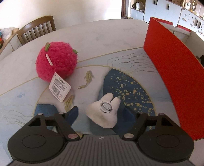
1. Depth difference? point 131,59 vs. the white plush badge at 104,110.
0.103 metres
2. Depth difference? point 136,13 vs. point 68,76.
1.803 metres
3. Depth difference? point 66,81 vs. point 63,109.
0.037 metres
4. Estimate how far from the lens point 47,45 is.
0.151 metres
5. Estimate depth: point 36,66.
0.163 metres
